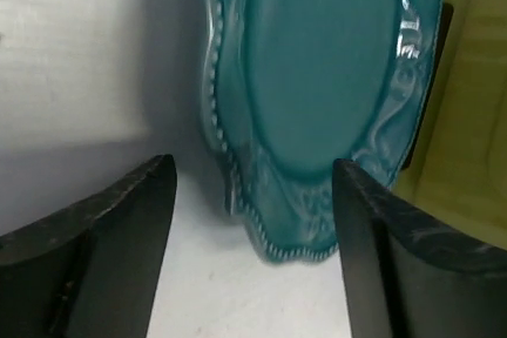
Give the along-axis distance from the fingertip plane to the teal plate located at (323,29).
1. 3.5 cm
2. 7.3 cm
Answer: 2
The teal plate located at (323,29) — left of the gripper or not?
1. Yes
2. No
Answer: 2
